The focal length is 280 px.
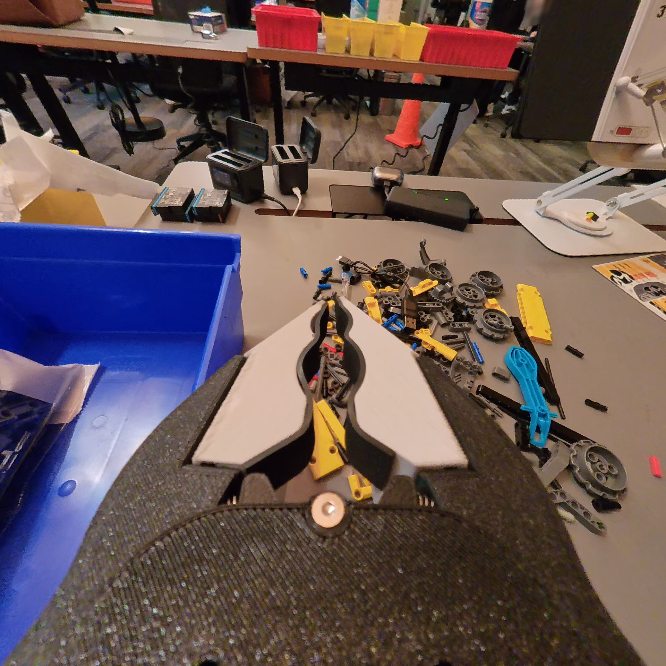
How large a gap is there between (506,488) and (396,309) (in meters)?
0.25

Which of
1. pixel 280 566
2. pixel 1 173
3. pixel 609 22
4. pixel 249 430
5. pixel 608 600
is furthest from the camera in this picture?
pixel 1 173

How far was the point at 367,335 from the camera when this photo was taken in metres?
0.11

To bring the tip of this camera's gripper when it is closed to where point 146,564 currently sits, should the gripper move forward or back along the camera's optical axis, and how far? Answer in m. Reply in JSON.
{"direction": "back", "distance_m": 0.108}

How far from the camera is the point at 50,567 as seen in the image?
160mm

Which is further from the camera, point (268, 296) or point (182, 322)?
point (268, 296)

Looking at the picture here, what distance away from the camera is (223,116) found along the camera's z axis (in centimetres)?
290.6

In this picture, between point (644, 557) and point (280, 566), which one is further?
point (644, 557)

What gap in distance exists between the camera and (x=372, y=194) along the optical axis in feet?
1.61

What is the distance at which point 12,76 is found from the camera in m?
1.73

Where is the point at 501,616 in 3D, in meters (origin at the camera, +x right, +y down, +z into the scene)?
(0.024, 0.041, 0.040)

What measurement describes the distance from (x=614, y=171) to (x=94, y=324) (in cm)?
62.0

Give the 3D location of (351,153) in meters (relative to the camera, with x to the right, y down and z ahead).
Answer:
(0.175, -1.669, 2.594)

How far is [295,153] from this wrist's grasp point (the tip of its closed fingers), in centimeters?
41.5

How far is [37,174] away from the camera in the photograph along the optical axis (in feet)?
0.98

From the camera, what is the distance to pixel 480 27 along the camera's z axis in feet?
4.68

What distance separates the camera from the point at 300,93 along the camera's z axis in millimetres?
3666

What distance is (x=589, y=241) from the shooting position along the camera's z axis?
43.6 centimetres

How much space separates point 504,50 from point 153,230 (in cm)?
180.9

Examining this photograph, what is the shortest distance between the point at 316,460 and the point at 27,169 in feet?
1.35

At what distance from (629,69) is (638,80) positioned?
15 millimetres

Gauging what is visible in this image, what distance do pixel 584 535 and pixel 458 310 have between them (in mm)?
207

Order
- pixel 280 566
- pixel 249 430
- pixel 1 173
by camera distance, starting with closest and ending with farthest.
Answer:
pixel 280 566, pixel 249 430, pixel 1 173

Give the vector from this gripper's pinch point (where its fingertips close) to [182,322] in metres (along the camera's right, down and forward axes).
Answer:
(-0.139, 0.005, 0.106)

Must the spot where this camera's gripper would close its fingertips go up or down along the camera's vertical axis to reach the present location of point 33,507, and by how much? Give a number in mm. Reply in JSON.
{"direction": "down", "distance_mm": 124}

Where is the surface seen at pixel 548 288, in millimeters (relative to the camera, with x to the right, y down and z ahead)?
(278, -57, 361)
